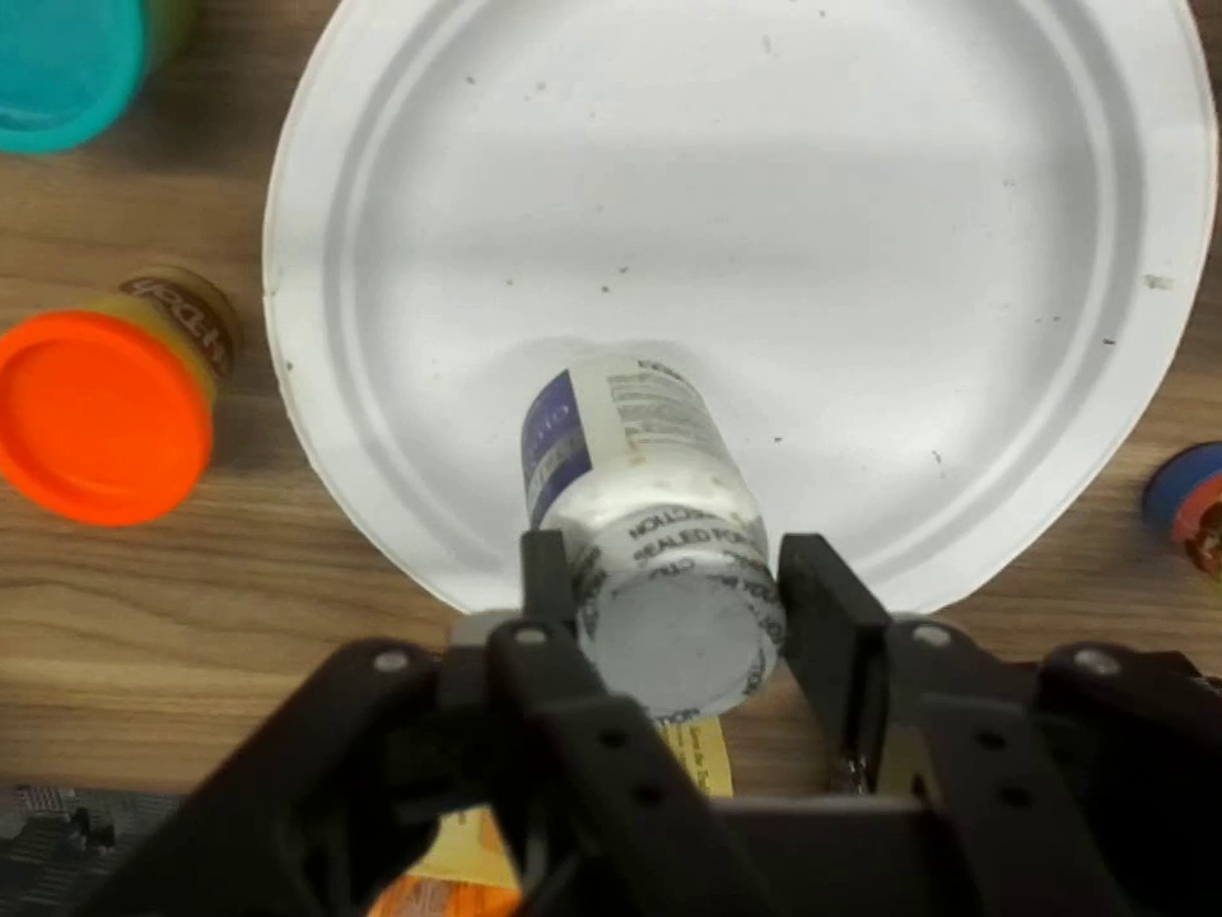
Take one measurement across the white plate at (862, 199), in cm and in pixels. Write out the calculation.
True span: about 21.8 cm
Edge pixels: (266, 305), (1189, 305)
Span in pixels = 1189 - 266 = 923 px
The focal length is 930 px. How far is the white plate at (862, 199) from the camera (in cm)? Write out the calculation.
Distance = focal length * true span / span in pixels = 930 * 21.8 / 923 = 22.0 cm
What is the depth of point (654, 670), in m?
0.164
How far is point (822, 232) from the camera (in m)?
0.231
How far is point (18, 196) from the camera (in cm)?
23.6
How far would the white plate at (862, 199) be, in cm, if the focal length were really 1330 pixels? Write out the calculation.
Distance = focal length * true span / span in pixels = 1330 * 21.8 / 923 = 31.4 cm
